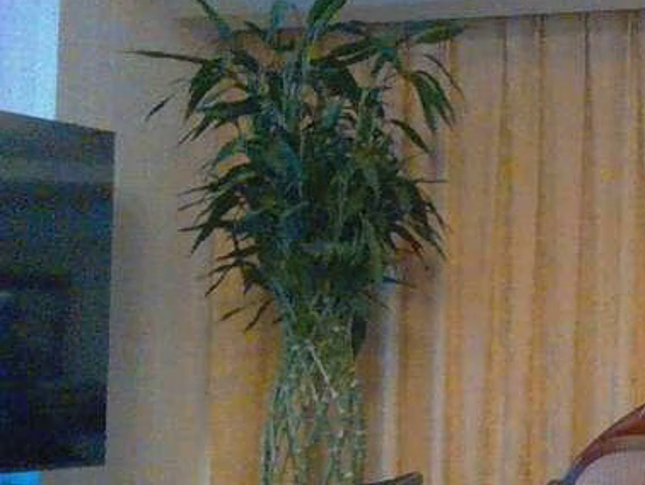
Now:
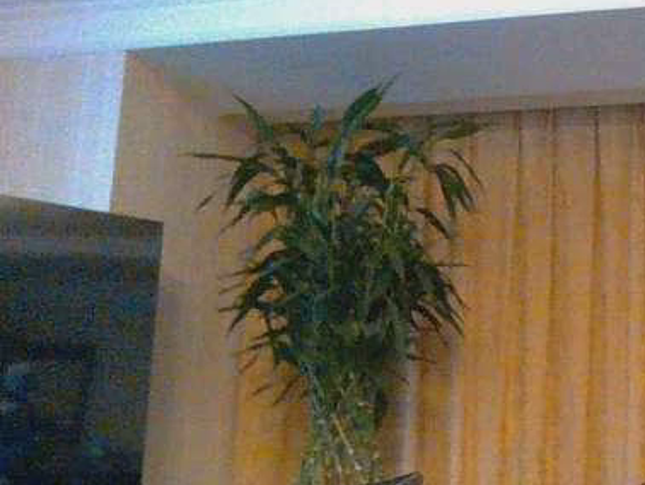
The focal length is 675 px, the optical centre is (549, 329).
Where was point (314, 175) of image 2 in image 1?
[280, 81]
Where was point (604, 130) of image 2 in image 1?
[595, 38]
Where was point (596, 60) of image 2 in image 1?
out of view
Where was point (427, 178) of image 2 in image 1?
[403, 87]
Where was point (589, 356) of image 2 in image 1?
[578, 281]
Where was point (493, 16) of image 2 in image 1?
out of view
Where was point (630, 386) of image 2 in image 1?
[620, 313]
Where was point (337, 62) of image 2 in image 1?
out of view
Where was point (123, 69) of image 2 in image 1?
out of view
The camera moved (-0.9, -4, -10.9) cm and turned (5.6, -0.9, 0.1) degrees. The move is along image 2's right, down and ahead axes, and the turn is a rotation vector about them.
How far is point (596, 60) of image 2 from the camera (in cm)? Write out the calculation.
Same point in image 1: out of view, so can't triangulate
Estimated depth ≈ 235.6 cm
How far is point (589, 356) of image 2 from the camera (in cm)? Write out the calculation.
Same point in image 1: (578, 281)
Lens distortion: small
Without the rotation = (578, 281) rotated by (-5.6, 0.9, -0.1) degrees = (589, 347)
Parallax in y = 347 − 356 = -9 px, too small to triangulate
Estimated depth ≈ 267.8 cm
